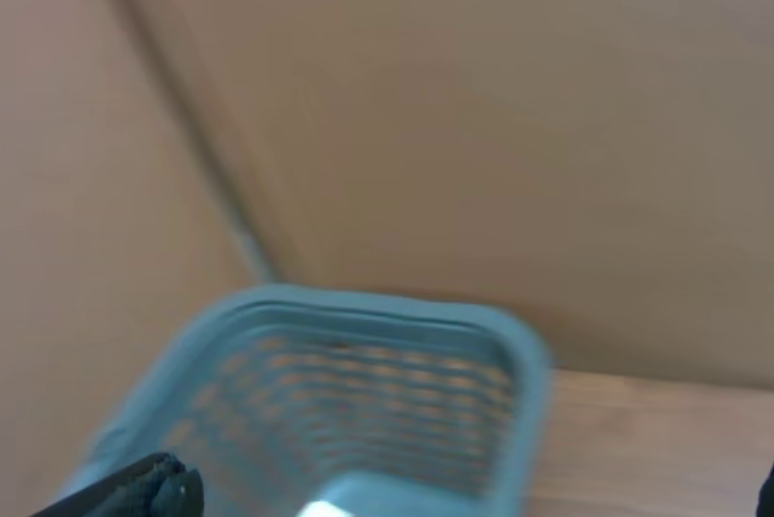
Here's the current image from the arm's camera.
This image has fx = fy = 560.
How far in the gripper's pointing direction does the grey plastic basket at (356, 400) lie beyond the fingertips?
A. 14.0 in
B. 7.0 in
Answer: A
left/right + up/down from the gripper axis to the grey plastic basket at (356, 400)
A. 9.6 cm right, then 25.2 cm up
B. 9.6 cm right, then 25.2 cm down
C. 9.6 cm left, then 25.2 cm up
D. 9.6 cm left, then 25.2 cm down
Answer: D
